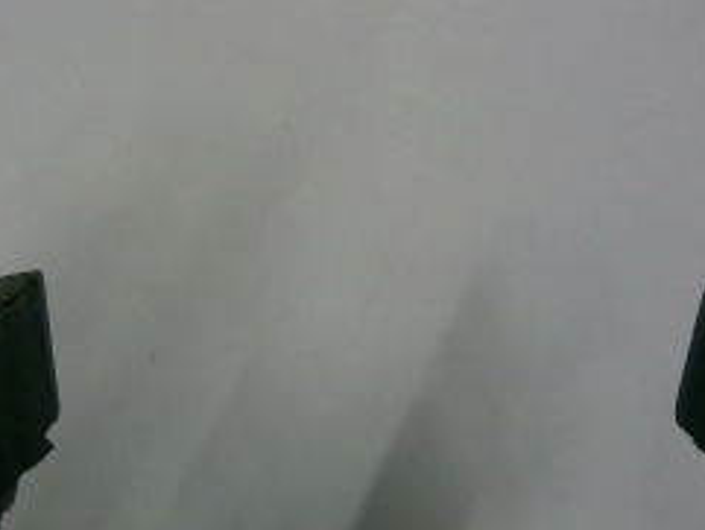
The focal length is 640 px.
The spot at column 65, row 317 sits 14 centimeters from the camera.
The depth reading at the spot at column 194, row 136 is 17 centimeters.
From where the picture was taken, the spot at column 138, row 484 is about 13 centimeters away.
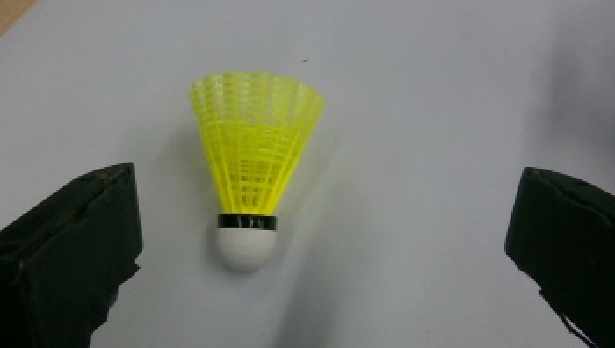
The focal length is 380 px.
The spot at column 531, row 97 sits 24 centimeters from the camera.
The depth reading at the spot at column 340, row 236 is 19 centimeters.
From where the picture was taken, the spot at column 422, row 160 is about 21 centimeters away.
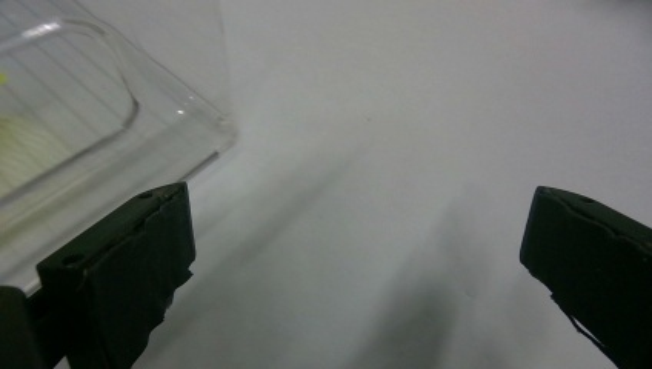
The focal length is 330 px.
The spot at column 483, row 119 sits 17 centimeters from the camera.
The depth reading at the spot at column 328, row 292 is 11 centimeters.
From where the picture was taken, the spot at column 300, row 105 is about 15 centimeters away.
